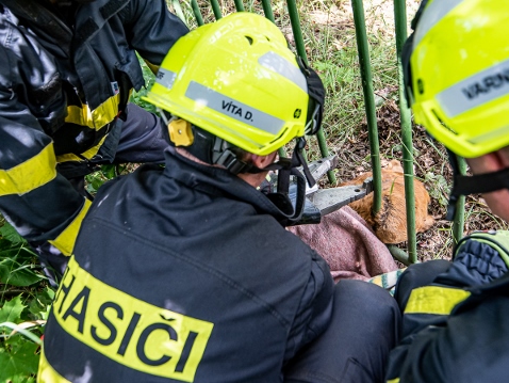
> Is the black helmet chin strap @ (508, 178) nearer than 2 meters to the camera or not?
Yes
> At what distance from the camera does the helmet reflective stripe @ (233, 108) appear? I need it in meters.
1.06 meters
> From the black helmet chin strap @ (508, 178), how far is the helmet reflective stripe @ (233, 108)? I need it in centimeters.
48 centimeters
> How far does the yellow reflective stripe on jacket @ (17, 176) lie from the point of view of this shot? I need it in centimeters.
122 centimeters
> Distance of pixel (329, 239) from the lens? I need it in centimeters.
156 centimeters
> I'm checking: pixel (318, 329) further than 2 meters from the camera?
No
